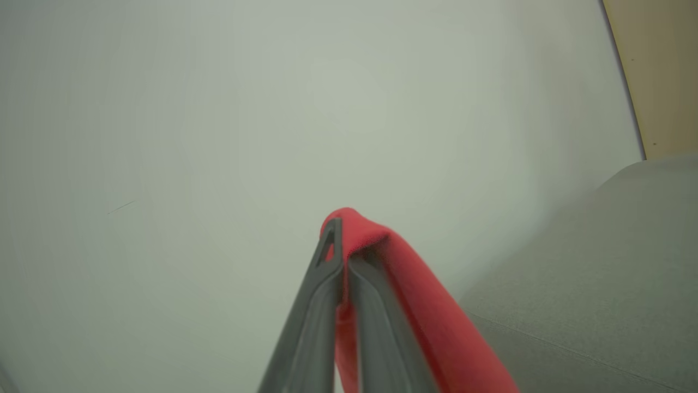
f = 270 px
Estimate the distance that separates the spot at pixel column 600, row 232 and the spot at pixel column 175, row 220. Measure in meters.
1.018

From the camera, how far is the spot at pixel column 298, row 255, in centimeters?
75.3

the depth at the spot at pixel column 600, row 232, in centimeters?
61.8

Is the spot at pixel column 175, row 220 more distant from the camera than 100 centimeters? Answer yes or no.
No

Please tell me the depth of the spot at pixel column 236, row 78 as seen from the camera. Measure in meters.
0.694

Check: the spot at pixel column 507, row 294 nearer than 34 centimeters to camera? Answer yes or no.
No

